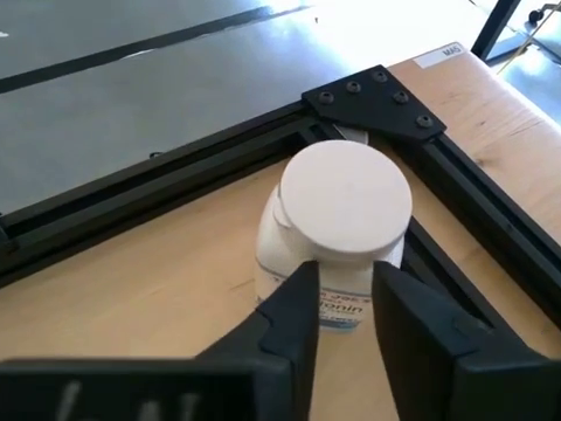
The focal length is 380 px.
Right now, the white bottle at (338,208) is 20 mm from the gripper tips.
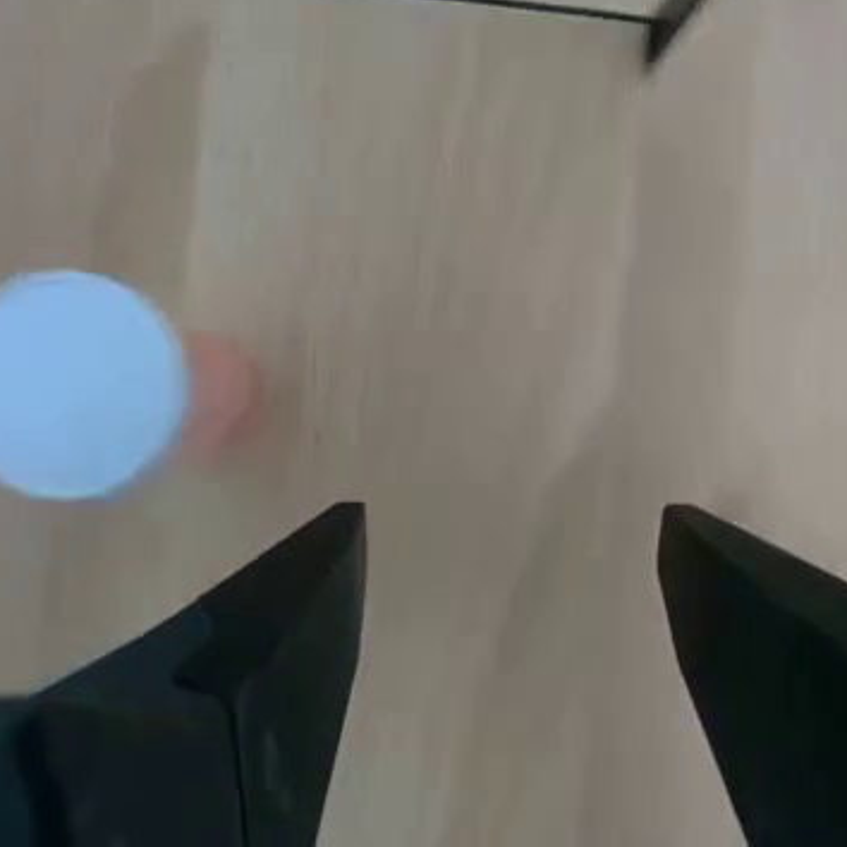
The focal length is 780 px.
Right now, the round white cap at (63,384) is 63 mm from the gripper tips.
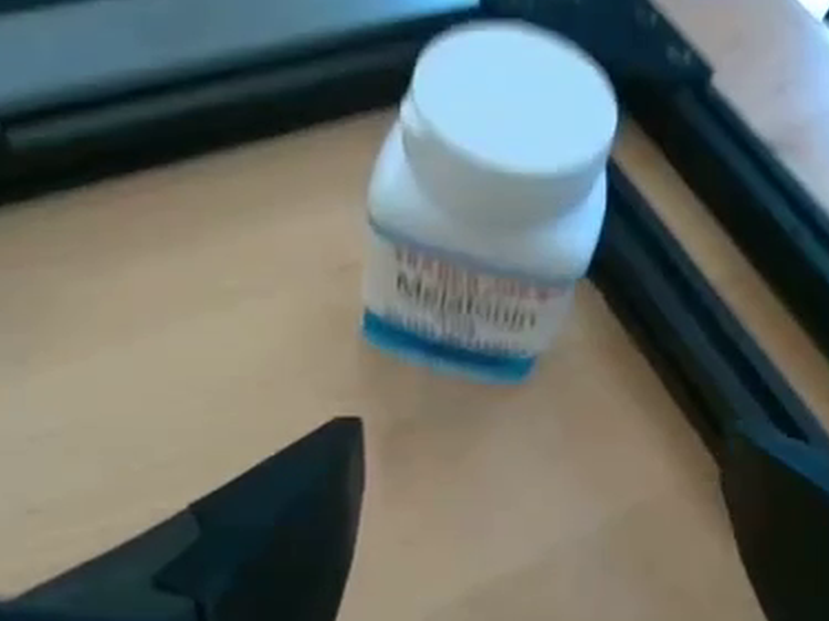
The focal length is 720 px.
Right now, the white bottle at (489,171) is 49 mm from the gripper tips.
